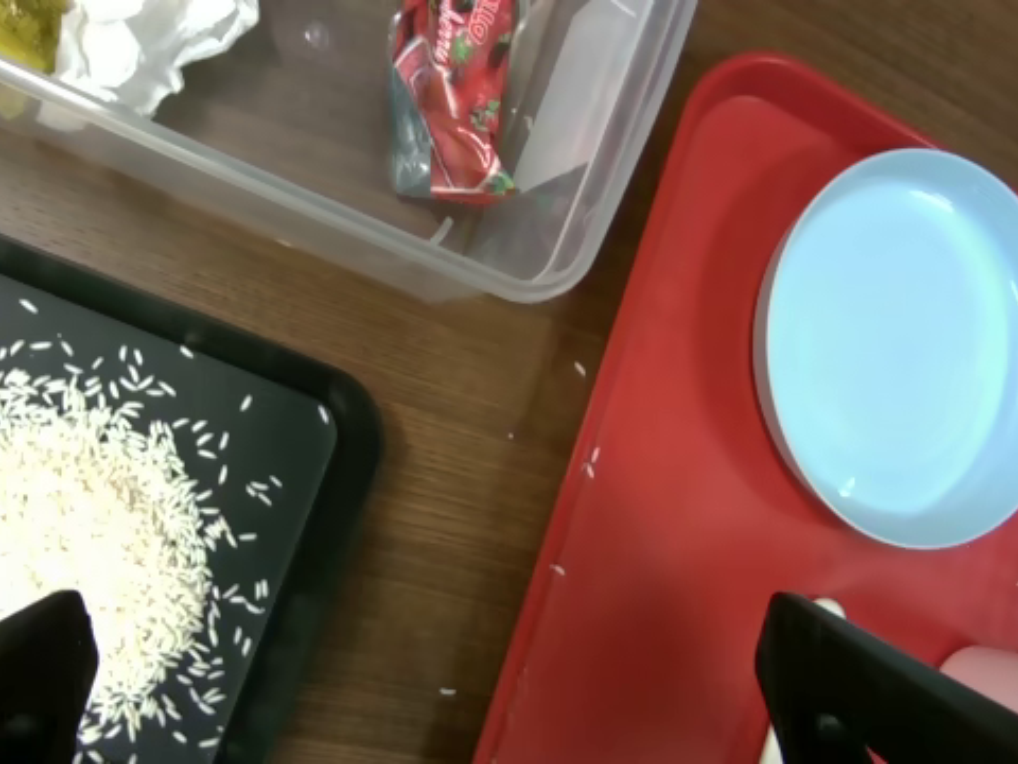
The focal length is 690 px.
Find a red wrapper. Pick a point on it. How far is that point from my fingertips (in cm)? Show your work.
Where the fingertips would meet: at (424, 628), depth ≈ 9.5 cm
Red wrapper: at (452, 32), depth ≈ 24.8 cm
Forward = object depth - fingertip depth = 24.8 - 9.5 = 15.3 cm
Right of the fingertips ≈ 0.9 cm
Down from the fingertips ≈ -16.1 cm
Straight-line distance = sqrt(forward^2 + right^2 + down^2) = sqrt(15.3^2 + 0.9^2 + (-16.1)^2) = 22.2 cm
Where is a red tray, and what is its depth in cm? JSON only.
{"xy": [692, 531], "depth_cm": 30.4}
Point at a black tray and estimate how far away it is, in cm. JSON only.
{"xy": [329, 446], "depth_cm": 26.2}
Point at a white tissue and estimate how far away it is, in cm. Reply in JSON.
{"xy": [130, 41], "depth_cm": 21.2}
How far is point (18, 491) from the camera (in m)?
0.232
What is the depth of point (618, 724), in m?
0.293
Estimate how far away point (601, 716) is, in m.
0.291
